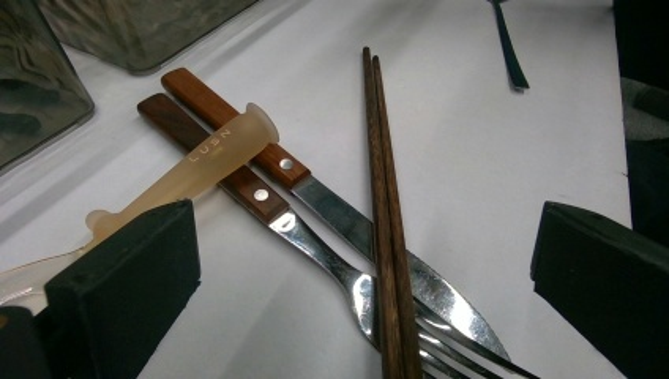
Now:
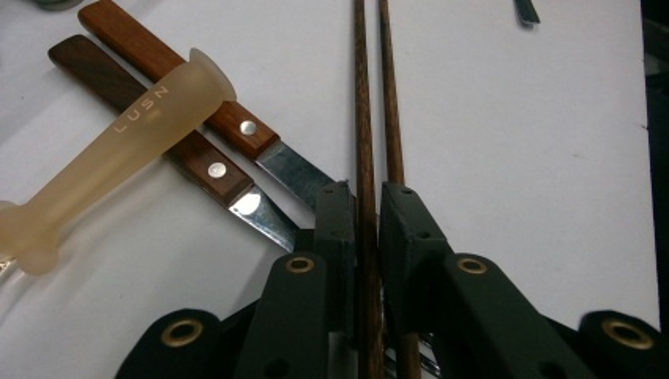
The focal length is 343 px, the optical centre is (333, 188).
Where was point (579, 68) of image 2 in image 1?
[565, 125]
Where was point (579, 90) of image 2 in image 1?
[566, 143]
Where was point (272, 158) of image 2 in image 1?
[304, 188]
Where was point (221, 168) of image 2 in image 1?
[264, 193]
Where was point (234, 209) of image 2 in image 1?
[273, 226]
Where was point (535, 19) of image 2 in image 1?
[525, 85]
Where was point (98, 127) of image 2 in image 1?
[170, 160]
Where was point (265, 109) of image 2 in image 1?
[299, 152]
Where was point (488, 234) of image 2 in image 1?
[484, 257]
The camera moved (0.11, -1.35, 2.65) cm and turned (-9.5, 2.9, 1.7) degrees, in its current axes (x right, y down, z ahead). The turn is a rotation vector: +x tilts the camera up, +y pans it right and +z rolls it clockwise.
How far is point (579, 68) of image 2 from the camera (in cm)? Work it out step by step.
In image 1: (565, 125)
Lens distortion: small
Corrected for the turn = (565, 125) rotated by (9.5, -2.9, -1.7) degrees = (548, 60)
Parallax in x = 548 − 579 = -31 px
Pixels from centre = 548 − 333 = 215 px
Depth = (focal length × move right − pixels from centre × move ahead) / parallax = (343 × 0.11 − 215 × 2.65) / (-31) = (37.73 − 569.75) / (-31) = -532.02 / (-31) = 17.2 cm
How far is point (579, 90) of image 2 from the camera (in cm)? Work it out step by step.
In image 1: (566, 143)
Lens distortion: small
Corrected for the turn = (566, 143) rotated by (9.5, -2.9, -1.7) degrees = (547, 79)
Parallax in x = 547 − 579 = -32 px
Pixels from centre = 547 − 333 = 214 px
Depth = (focal length × move right − pixels from centre × move ahead) / parallax = (343 × 0.11 − 214 × 2.65) / (-32) = (37.73 − 567.1) / (-32) = -529.37 / (-32) = 16.5 cm
